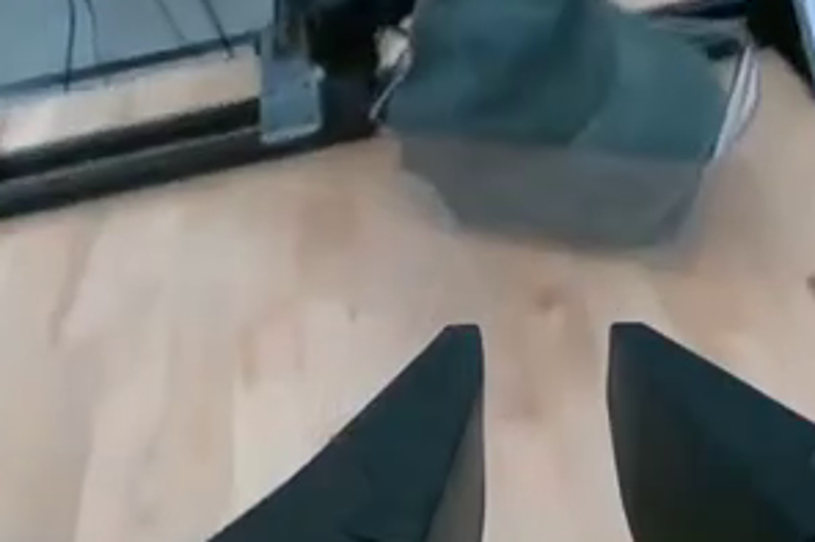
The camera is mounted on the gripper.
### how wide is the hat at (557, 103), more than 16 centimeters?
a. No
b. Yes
b.

